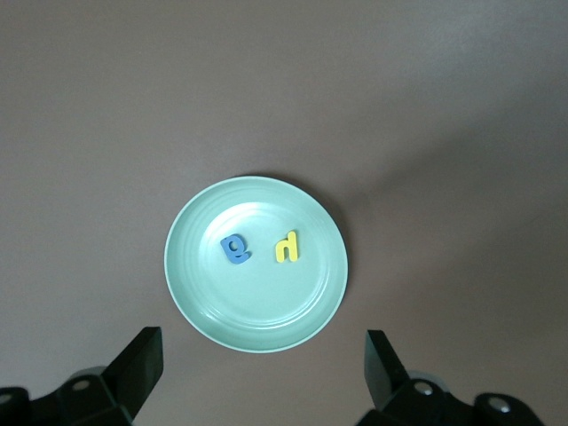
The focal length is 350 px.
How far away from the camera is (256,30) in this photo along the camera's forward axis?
34.8cm

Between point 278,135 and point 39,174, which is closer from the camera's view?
point 278,135

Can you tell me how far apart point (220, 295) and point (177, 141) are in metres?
0.181

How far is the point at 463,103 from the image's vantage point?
34.4 cm

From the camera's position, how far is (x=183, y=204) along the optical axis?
0.390 m

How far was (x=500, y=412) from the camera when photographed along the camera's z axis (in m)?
0.092

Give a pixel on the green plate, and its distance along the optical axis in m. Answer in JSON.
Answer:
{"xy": [258, 305], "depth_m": 0.398}

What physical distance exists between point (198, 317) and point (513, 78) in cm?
41.4

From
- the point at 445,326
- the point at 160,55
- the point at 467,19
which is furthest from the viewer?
the point at 445,326

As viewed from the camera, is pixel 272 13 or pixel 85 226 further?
pixel 85 226

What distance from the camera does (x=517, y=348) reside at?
0.386 meters

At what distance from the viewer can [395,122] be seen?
35.3cm

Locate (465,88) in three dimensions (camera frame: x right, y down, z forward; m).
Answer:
(0.179, -0.128, 0.341)

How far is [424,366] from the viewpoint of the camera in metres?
0.400

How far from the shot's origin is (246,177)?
0.350 meters

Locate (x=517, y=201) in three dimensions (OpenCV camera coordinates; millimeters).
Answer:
(242, -16, 357)

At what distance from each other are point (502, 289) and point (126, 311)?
439mm

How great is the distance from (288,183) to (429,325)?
0.744ft
